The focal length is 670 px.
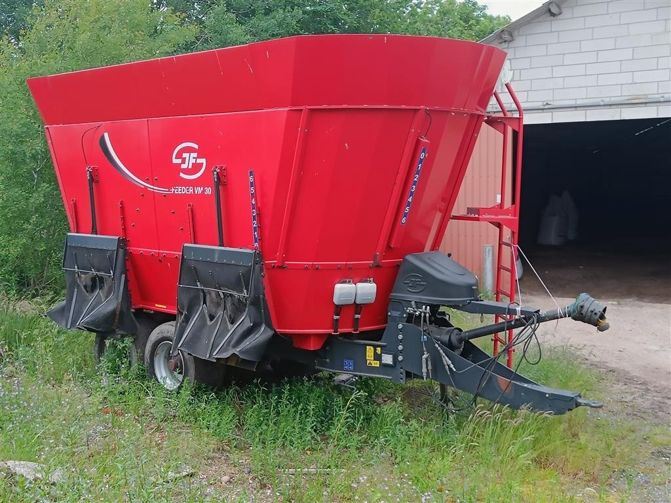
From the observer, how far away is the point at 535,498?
162 inches

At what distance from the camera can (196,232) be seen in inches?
219

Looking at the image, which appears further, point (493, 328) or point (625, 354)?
point (625, 354)

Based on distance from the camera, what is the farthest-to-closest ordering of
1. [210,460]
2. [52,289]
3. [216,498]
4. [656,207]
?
[656,207] > [52,289] > [210,460] > [216,498]

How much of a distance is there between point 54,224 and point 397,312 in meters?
6.00

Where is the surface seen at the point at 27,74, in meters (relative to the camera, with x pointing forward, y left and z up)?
(8.94, 4.13, 2.37)

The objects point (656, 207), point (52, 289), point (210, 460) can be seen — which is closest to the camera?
point (210, 460)

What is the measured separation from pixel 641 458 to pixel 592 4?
7788mm

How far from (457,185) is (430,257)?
73 centimetres

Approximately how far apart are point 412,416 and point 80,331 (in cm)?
414

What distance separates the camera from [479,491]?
417 centimetres

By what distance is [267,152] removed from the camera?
4.87 metres

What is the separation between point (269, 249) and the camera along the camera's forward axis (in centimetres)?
498

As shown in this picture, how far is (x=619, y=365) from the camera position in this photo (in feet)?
25.4

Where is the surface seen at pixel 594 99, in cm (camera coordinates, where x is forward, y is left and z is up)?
(1048, -407, 239)

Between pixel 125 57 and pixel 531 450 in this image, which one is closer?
pixel 531 450

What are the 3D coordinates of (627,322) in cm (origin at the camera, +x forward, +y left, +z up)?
(985, -431, -105)

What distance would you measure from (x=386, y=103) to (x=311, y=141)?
0.59 metres

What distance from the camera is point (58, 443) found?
180 inches

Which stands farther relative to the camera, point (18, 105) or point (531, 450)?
point (18, 105)

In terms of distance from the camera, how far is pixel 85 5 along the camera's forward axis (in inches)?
375

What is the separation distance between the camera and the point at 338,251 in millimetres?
4953

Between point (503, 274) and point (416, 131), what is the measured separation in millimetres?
7299
